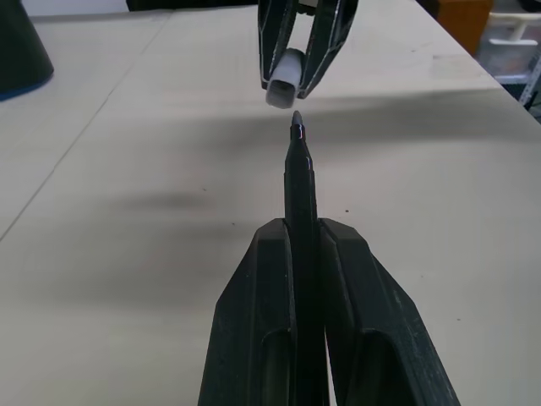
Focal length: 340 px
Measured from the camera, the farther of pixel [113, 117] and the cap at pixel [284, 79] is pixel [113, 117].
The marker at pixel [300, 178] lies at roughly 9.7 cm from the camera.
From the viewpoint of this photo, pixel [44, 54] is 38.9 cm away.
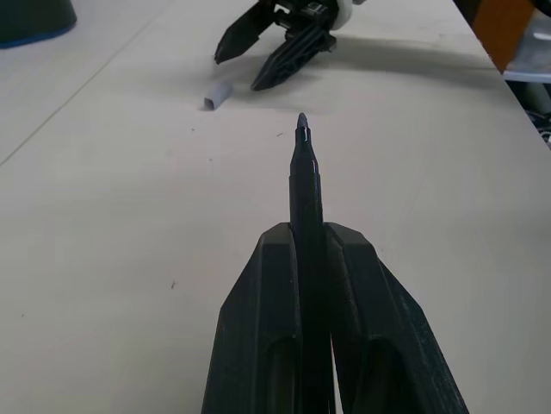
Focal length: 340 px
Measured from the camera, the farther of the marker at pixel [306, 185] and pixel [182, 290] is pixel [182, 290].
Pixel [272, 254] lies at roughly 7.4 cm from the camera.
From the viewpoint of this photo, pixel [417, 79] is 30.2 cm away.
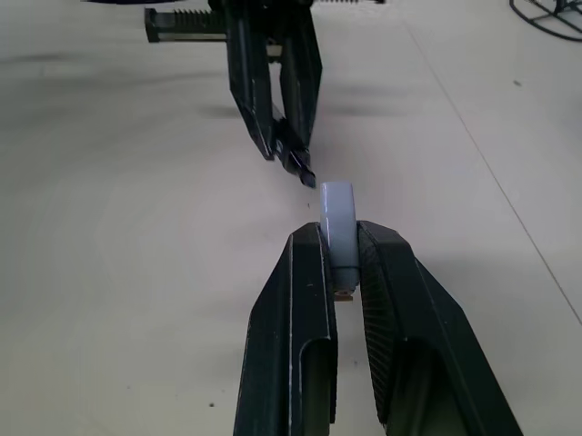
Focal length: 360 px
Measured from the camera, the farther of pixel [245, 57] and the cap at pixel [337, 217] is pixel [245, 57].
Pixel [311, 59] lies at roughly 16.1 cm from the camera.
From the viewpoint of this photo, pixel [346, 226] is 9.3 cm away.
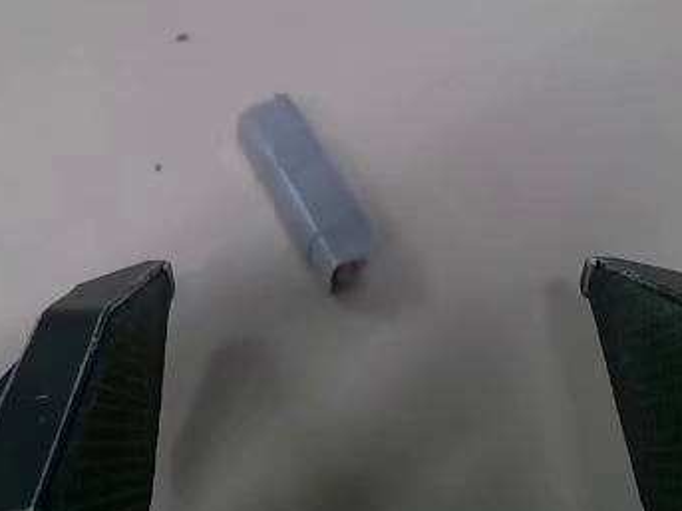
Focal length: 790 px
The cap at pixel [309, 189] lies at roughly 12.3 cm from the camera.
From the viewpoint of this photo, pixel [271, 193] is 12.8 cm away.
